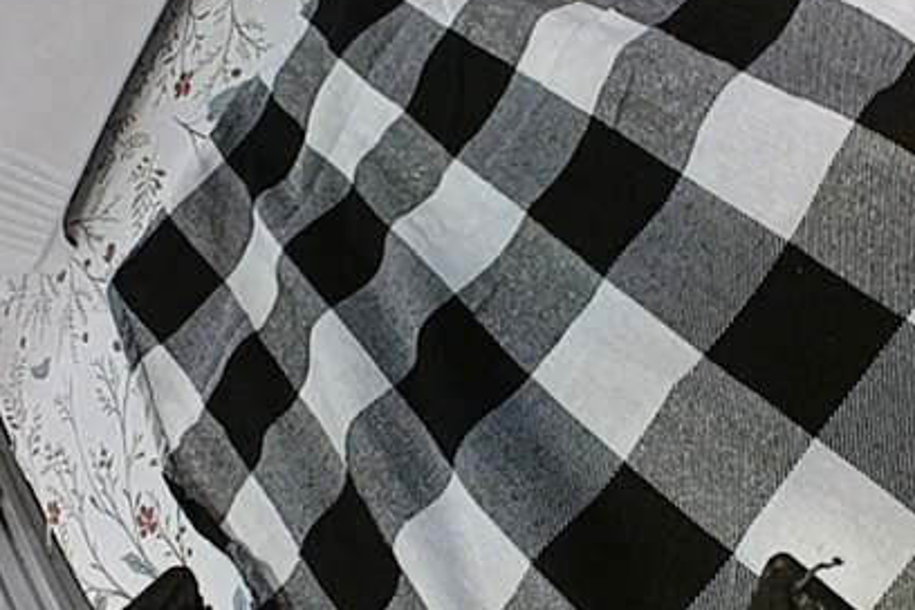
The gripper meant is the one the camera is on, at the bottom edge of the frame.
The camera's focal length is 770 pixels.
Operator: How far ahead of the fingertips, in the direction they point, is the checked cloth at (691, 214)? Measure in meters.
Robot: 0.135 m
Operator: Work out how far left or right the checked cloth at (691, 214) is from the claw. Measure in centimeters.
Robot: right 6.5 cm
